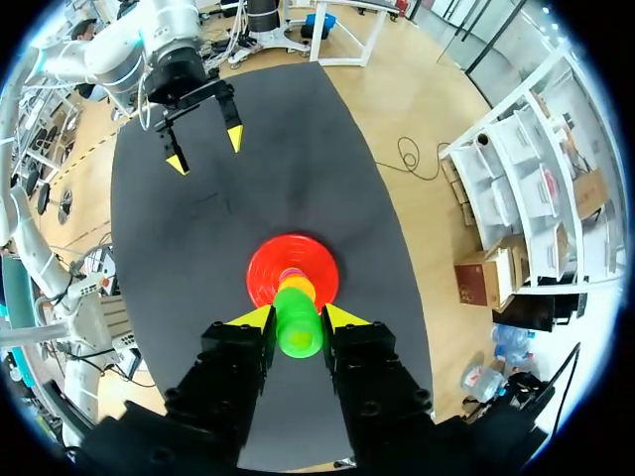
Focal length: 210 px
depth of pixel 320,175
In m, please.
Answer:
Roughly 0.423 metres from the viewpoint.
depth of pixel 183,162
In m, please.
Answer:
Roughly 0.272 metres from the viewpoint.
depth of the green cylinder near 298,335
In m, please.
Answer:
Roughly 0.099 metres from the viewpoint.
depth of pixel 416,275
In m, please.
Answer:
Roughly 1.141 metres from the viewpoint.
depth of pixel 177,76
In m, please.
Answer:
Roughly 0.159 metres from the viewpoint.
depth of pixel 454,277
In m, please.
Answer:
Roughly 1.157 metres from the viewpoint.
